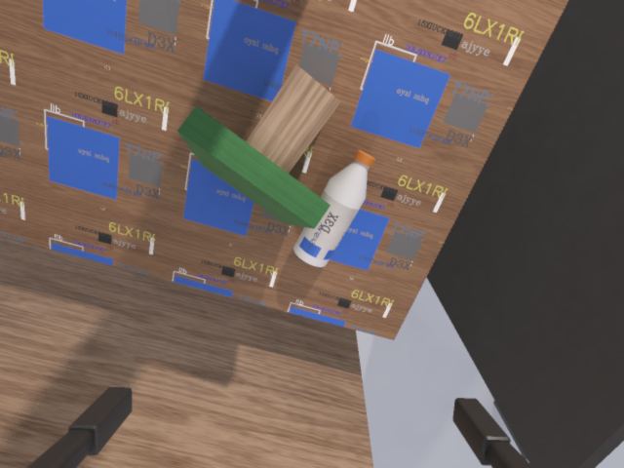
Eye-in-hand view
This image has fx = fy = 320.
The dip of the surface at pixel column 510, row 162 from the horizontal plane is 90°.
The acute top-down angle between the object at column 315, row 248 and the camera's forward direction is 22°.
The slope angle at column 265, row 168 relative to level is 25°.
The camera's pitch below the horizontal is 66°.
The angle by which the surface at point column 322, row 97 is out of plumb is 90°.
